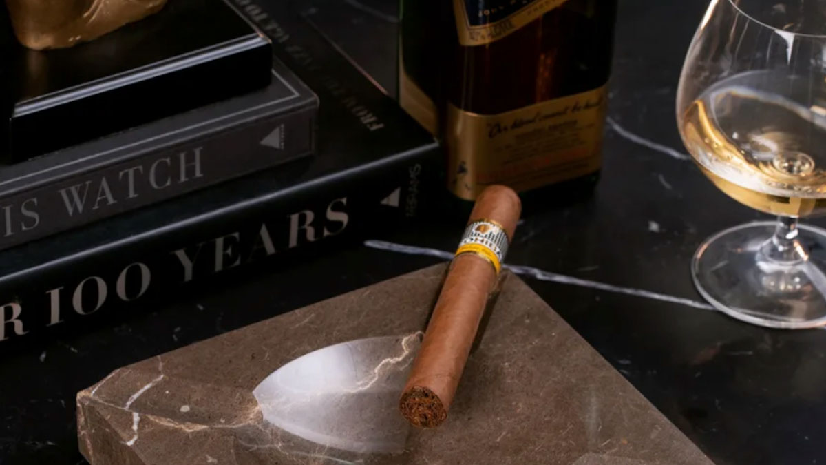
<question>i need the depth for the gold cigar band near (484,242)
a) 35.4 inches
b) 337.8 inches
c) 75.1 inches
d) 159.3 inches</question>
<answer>a</answer>
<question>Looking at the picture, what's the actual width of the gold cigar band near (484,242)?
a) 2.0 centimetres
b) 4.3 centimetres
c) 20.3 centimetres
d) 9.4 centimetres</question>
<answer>a</answer>
